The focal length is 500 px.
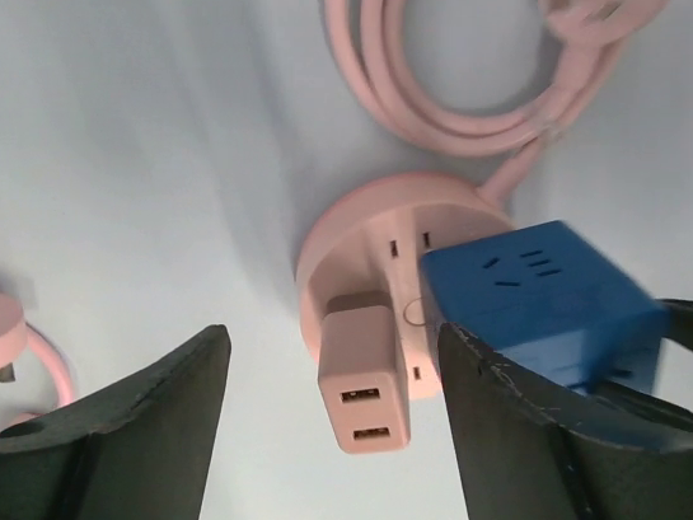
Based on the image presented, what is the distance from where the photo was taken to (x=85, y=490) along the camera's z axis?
0.209ft

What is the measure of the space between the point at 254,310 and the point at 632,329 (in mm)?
154

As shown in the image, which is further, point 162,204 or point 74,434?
point 162,204

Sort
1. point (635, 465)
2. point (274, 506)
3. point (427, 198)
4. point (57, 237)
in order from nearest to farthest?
point (635, 465) → point (427, 198) → point (57, 237) → point (274, 506)

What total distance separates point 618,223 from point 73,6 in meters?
0.234

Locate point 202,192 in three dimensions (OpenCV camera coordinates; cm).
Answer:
(-5.8, -2.7, 20.1)

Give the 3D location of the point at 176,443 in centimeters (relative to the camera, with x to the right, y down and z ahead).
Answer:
(-3.4, 3.7, 9.8)

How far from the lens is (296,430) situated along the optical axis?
27.6 cm

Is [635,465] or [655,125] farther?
[655,125]

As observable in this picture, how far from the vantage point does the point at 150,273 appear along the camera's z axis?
21.6 cm

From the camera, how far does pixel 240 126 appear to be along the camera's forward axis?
0.620 feet

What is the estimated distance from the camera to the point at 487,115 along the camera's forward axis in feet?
0.644

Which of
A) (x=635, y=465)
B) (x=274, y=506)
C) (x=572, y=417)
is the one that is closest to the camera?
(x=635, y=465)

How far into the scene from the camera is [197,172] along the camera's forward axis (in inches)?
7.72

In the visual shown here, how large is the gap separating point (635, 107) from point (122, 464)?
0.217 metres

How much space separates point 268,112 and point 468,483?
0.142 metres

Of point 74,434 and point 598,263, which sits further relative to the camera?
point 598,263

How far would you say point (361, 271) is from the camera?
19.2cm

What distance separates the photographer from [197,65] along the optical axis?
0.177 m

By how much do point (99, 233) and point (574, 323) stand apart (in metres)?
0.181

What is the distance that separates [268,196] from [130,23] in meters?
0.077

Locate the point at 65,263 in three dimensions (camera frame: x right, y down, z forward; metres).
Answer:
(-0.121, 0.002, 0.210)

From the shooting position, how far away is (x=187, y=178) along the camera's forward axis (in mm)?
197
